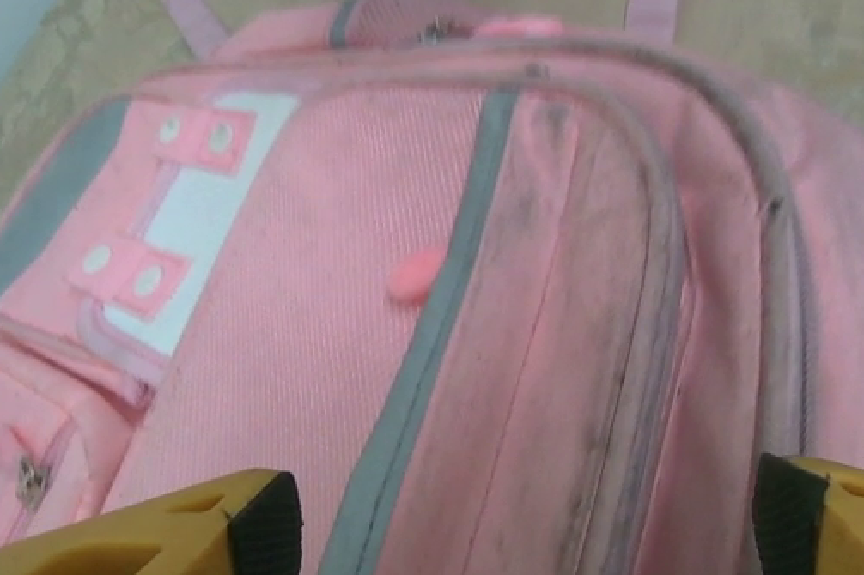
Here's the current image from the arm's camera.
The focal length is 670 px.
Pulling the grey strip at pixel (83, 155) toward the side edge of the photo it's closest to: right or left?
left

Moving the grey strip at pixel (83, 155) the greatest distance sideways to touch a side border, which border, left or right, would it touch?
right

